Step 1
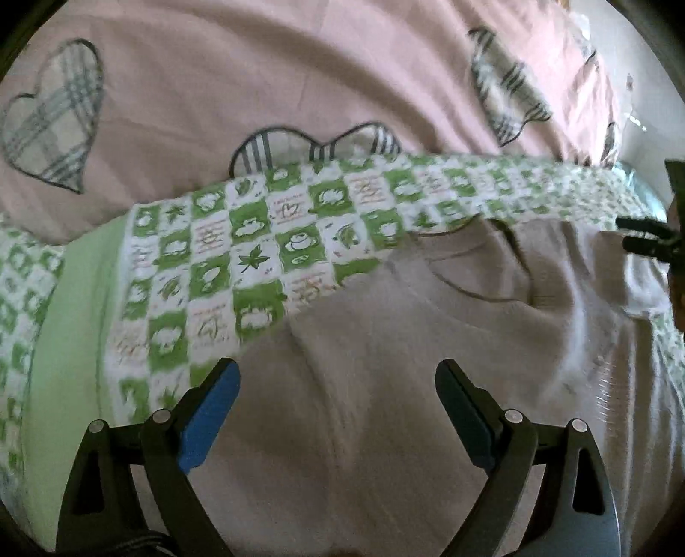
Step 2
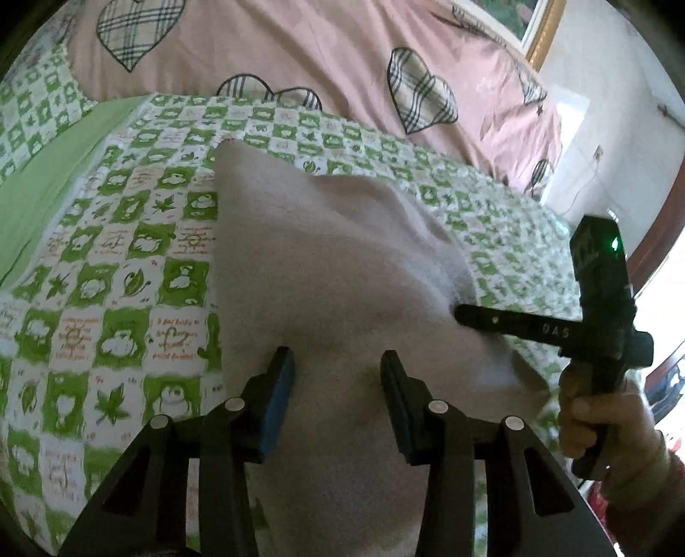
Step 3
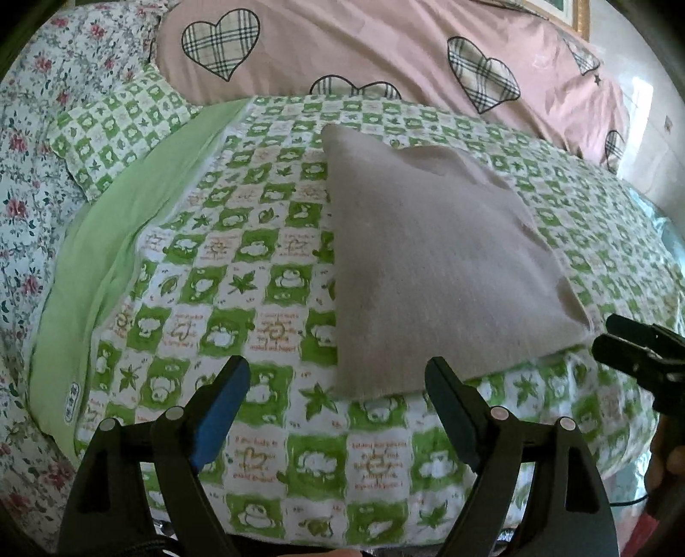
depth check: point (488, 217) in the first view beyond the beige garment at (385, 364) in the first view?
Yes.
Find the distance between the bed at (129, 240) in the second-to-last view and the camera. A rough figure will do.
179 mm.
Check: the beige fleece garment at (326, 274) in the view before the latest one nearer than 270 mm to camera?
Yes.
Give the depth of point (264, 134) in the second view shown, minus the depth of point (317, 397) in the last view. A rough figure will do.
172 mm.
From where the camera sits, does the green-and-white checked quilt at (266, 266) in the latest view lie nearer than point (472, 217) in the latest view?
No.
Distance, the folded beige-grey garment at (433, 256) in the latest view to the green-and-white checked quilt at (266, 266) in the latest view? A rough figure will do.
149 mm.
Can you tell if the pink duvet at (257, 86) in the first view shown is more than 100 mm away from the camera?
Yes.
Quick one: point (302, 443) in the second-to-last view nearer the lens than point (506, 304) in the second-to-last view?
Yes.
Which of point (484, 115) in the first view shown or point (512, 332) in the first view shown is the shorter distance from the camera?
Point (512, 332) in the first view shown.
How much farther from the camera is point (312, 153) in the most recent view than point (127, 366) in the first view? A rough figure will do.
220 mm.
